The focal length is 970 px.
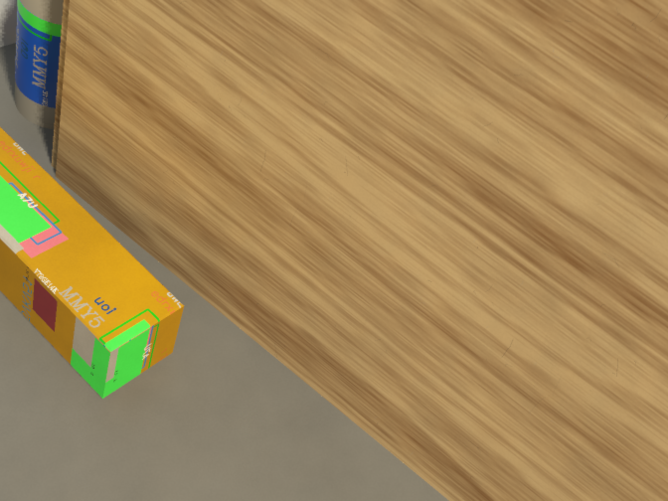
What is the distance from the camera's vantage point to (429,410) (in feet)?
1.332

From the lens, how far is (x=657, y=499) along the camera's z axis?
0.353m

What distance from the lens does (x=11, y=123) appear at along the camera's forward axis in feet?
1.664

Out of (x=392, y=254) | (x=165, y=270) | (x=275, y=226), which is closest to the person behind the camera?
(x=392, y=254)

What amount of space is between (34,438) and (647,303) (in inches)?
9.68

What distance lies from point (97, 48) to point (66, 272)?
97 millimetres

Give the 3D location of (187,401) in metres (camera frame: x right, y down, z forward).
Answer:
(-0.064, 0.066, 0.428)

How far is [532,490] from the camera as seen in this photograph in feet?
1.287

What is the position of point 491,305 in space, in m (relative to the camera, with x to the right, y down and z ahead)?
(0.058, 0.020, 0.355)

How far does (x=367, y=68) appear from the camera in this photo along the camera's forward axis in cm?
33.4

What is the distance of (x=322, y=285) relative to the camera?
0.408 metres

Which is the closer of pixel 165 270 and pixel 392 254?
pixel 392 254

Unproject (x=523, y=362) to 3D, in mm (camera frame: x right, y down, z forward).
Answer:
(70, 41, 359)

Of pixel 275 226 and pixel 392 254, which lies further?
pixel 275 226

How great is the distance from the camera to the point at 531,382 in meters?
0.362

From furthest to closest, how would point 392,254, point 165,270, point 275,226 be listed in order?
point 165,270 > point 275,226 > point 392,254

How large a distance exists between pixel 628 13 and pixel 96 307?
0.791ft

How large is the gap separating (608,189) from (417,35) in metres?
0.079

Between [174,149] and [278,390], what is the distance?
0.386 feet

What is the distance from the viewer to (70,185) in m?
0.488

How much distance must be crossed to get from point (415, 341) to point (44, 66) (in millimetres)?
235

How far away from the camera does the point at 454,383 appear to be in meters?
0.388

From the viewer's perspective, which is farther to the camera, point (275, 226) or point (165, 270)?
point (165, 270)
